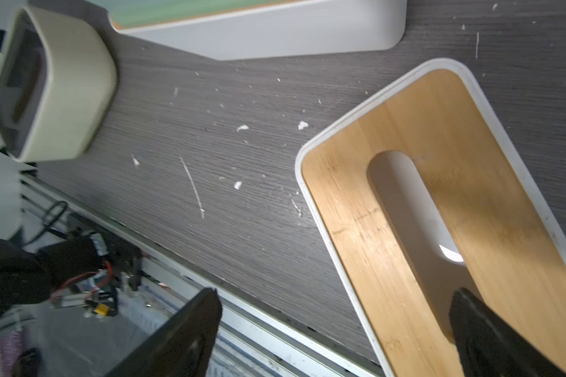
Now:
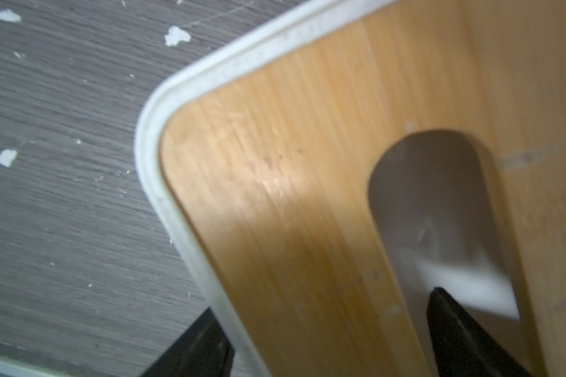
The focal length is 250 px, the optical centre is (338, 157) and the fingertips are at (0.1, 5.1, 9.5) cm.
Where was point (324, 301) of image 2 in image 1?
[357, 222]
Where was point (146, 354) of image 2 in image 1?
[286, 293]
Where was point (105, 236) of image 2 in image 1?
[271, 221]
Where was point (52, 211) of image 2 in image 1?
[251, 209]
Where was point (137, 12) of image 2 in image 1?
[288, 118]
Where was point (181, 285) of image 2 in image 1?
[303, 250]
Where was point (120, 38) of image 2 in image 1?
[281, 129]
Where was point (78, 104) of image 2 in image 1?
[265, 159]
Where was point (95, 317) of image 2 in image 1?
[264, 267]
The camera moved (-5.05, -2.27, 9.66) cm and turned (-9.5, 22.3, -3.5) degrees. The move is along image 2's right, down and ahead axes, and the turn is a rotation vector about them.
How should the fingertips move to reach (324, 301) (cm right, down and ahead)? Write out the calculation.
Match in image 1: (357, 222)
Lens distortion: small
Corrected for the turn = (357, 222) rotated by (9.5, -22.3, 3.5) degrees = (255, 179)
Disparity in y = 179 - 301 = -122 px
Pixels from centre = 179 - 157 = 22 px
Depth = (focal length · move down - pixels from centre · move ahead) / disparity = (250 · (-2.27) - 22 · 9.66) / (-122) = (-567.5 - 212.52) / (-122) = -780.02 / (-122) = 6.4 cm
Right of the camera ≈ -0.3 cm
Down from the camera ≈ 3.4 cm
From the fingertips = (right, down, depth) - fingertips = (-0.3, 3.4, 6.4) - (0.1, 5.1, 9.5) = (-0.4, -1.7, -3.1) cm
Is that point where the fingertips would close? no
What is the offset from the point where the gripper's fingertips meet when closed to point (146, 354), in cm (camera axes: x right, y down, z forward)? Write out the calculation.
Match in image 1: (286, 293)
Lens distortion: small
Corrected for the turn = (286, 293) rotated by (9.5, -22.3, 3.5) degrees = (170, 255)
Disparity in y = 255 - 354 = -99 px
Pixels from centre = 255 - 157 = 98 px
Depth = (focal length · move down - pixels from centre · move ahead) / disparity = (250 · (-2.27) - 98 · 9.66) / (-99) = (-567.5 - 946.68) / (-99) = -1514.18 / (-99) = 15.3 cm
Right of the camera ≈ -11.7 cm
Down from the camera ≈ 11.3 cm
From the fingertips = (right, down, depth) - fingertips = (-11.7, 11.3, 15.3) - (0.1, 5.1, 9.5) = (-11.8, 6.2, 5.8) cm
Is that point where the fingertips would close? no
